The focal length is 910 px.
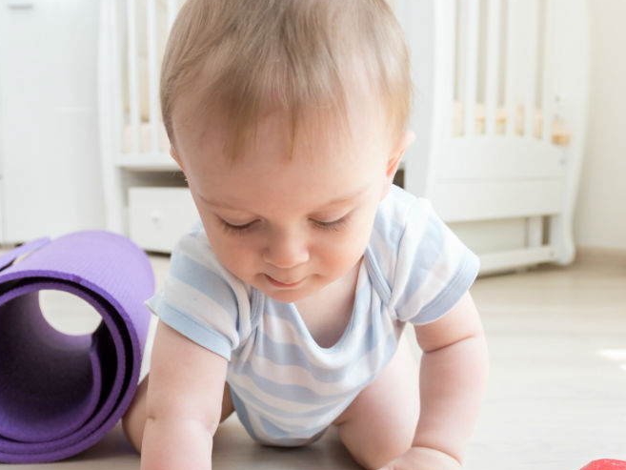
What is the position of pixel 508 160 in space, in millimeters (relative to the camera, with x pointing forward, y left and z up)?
(2417, -495, 184)

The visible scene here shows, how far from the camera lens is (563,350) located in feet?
4.92

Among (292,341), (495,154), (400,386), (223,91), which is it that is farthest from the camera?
(495,154)

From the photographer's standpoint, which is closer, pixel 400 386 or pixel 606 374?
pixel 400 386

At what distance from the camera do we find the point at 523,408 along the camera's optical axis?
3.74 ft

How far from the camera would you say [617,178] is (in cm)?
273

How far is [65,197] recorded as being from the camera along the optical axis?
307 cm

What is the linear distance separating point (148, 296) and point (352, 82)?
58 cm

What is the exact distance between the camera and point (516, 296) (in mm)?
2089

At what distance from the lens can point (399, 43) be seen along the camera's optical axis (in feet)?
2.06

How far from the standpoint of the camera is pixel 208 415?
0.69m

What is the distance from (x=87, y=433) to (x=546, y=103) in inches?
75.5

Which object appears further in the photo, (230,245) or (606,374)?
(606,374)

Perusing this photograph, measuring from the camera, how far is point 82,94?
10.1 ft

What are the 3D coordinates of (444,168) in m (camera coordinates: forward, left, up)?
(2.22, -0.31, 0.15)

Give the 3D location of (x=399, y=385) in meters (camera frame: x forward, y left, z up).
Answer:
(0.89, -0.08, -0.15)

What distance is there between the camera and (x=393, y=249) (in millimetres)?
766

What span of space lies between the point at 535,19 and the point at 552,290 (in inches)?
29.4

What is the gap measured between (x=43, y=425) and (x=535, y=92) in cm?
194

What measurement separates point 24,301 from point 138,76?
69.2 inches

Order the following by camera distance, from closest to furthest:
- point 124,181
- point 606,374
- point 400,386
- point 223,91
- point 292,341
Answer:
point 223,91 → point 292,341 → point 400,386 → point 606,374 → point 124,181

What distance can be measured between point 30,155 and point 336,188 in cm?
268

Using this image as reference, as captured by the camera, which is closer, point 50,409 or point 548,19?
point 50,409
